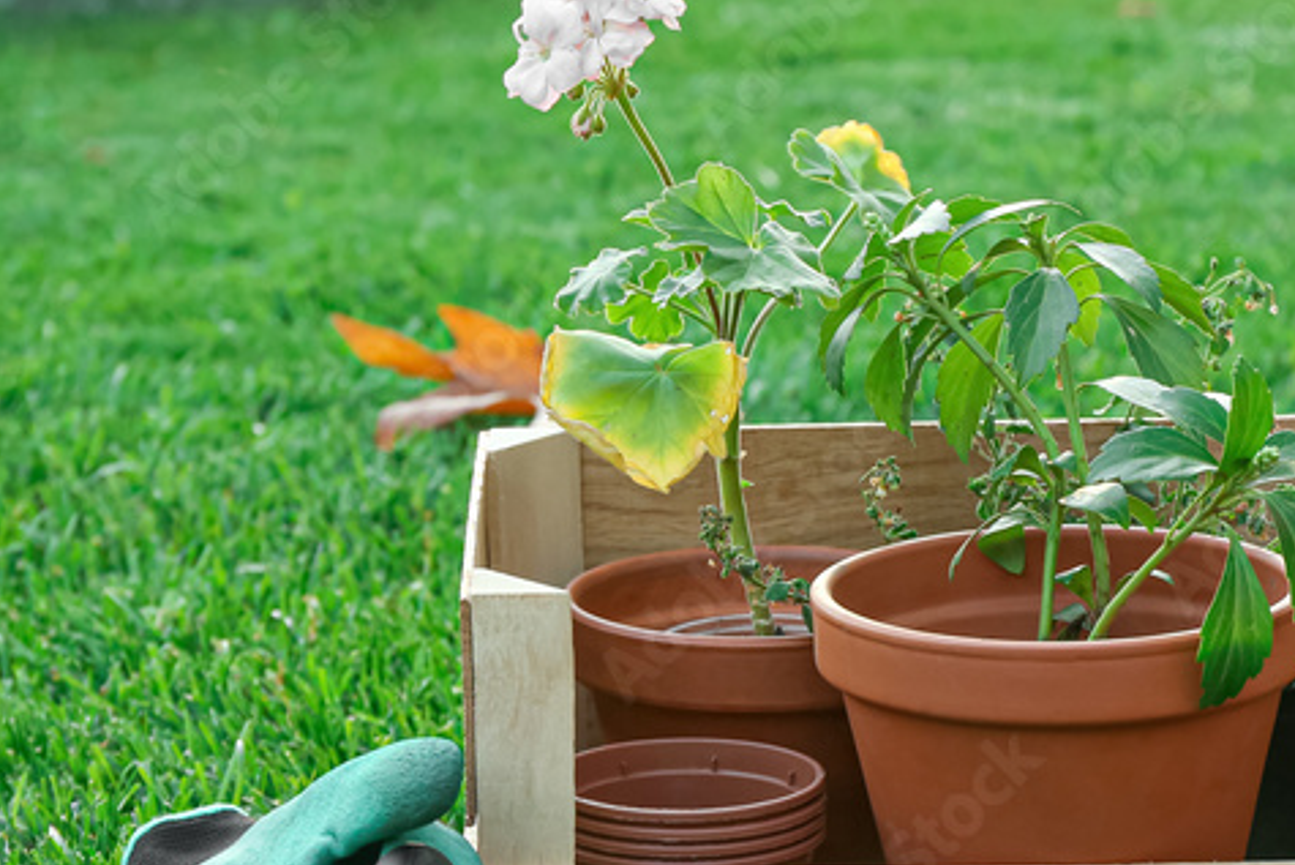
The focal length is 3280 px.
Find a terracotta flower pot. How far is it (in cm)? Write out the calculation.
Pixel: (1045, 710)
Edges: (816, 661), (1269, 749)
Size in pixels = sqrt((1269 - 816)^2 + (749 - 661)^2) = 461 px
True size ≈ 15.8 cm
Distance = focal length * true size / size in pixels = 3280 * 15.8 / 461 = 112.4 cm
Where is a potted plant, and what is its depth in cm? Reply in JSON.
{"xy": [685, 399], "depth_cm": 110.4}
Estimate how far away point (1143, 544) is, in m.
1.210
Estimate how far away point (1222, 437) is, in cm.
110.5
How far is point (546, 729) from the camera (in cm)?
109.2
